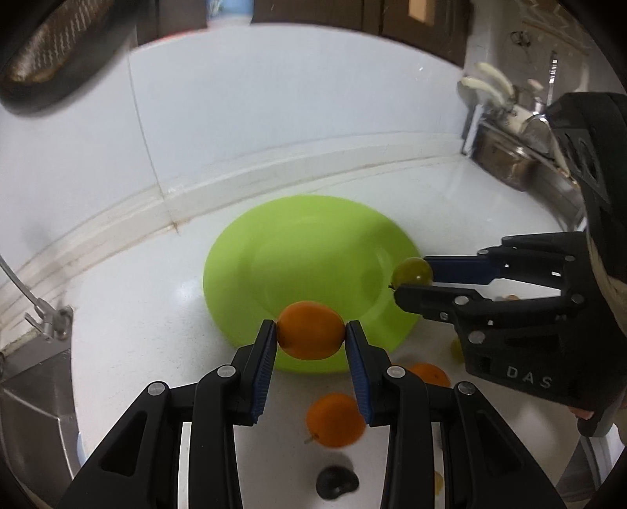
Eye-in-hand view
Trimming a strip off just one side edge, which side, left or right, would you crop to cut out the green fruit at [414, 271] but keep the orange at [310, 331]?
Answer: right
Suppose the frame were flipped horizontally; would the green fruit at [414, 271] then be rightward of the orange at [310, 331]?
Answer: no
